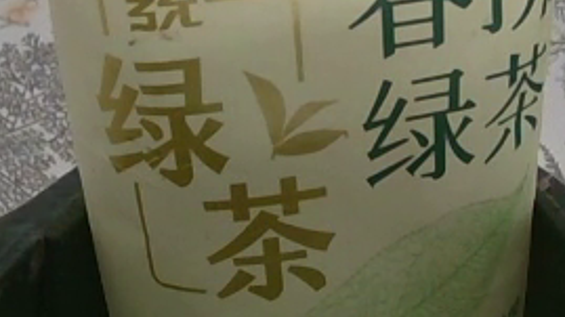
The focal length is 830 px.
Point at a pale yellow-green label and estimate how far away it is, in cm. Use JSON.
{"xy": [303, 26], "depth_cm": 8.4}
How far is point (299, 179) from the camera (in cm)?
9.0
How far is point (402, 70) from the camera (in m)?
0.088
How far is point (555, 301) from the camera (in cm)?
10.4
